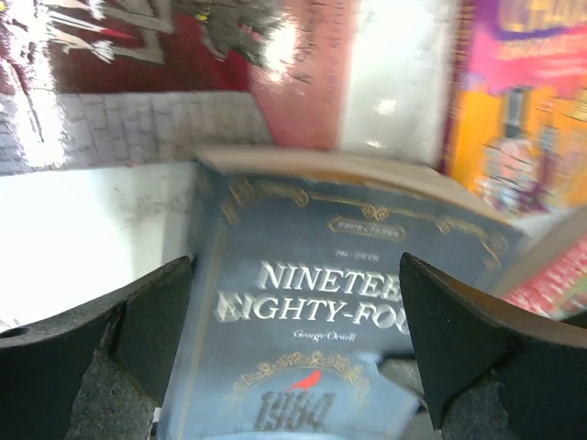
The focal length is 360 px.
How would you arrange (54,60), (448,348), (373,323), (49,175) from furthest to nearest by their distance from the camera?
(373,323), (49,175), (54,60), (448,348)

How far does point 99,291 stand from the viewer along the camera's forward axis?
0.175 metres

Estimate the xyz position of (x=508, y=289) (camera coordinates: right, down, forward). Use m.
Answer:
(0.166, 0.054, 0.282)

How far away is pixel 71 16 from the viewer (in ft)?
0.390

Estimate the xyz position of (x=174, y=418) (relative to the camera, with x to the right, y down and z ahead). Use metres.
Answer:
(-0.068, 0.109, 0.196)

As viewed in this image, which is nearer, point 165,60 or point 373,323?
point 165,60

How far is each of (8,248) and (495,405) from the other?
18.5cm

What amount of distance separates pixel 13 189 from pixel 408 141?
0.188 m

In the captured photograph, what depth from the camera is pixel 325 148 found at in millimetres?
181

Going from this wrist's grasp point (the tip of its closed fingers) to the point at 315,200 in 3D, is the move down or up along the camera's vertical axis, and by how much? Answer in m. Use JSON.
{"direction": "up", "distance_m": 0.027}

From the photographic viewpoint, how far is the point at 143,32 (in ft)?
0.420

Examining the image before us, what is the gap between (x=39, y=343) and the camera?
66mm

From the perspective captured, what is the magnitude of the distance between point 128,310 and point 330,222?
0.283ft

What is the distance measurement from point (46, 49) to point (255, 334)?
0.466 ft

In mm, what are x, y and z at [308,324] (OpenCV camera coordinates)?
(5, 51, 180)

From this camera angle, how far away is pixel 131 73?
134 mm

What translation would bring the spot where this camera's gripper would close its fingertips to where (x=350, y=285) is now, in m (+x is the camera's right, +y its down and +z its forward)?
(0.027, 0.013, 0.025)

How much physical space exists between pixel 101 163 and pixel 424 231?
14.3cm

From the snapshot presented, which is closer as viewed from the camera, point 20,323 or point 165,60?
point 165,60

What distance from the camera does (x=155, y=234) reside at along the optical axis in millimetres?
172

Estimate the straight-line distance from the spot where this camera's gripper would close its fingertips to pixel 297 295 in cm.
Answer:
2.7

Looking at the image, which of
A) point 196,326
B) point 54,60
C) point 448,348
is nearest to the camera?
point 448,348

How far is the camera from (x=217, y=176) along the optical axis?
0.436 ft

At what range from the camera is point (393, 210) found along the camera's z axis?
0.156 meters

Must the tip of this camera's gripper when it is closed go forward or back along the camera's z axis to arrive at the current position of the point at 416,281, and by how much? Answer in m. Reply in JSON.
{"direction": "back", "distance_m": 0.021}

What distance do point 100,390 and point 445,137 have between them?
7.89 inches

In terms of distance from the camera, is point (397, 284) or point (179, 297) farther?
point (397, 284)
